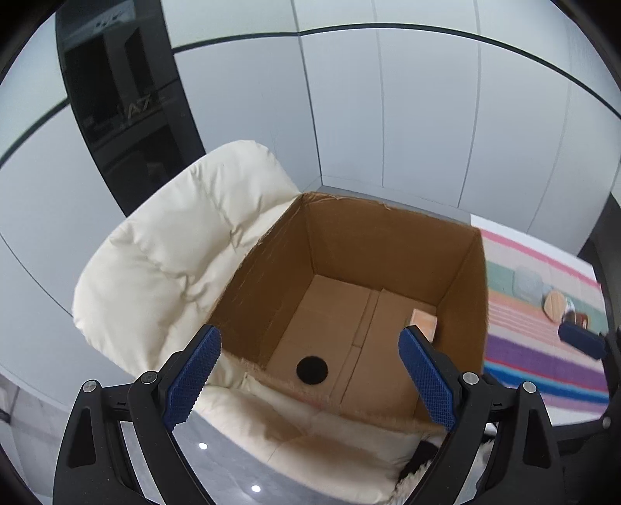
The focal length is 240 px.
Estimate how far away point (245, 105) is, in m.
0.819
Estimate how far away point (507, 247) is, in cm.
46.6
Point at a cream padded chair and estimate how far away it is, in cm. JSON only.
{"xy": [167, 264], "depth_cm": 34.8}
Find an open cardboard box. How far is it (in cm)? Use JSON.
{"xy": [388, 249], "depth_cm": 39.2}
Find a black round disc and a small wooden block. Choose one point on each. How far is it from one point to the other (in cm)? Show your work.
Black round disc: pixel (311, 370), depth ≈ 38.9 cm
Small wooden block: pixel (424, 323), depth ≈ 38.2 cm
Difference in the image plane ≈ 21.6 cm
Depth difference = 38.9 − 38.2 = 0.7 cm
Distance = √(difference in the image plane² + depth difference²) = √(21.6² + 0.7²) = 21.6 cm
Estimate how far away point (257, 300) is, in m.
0.354
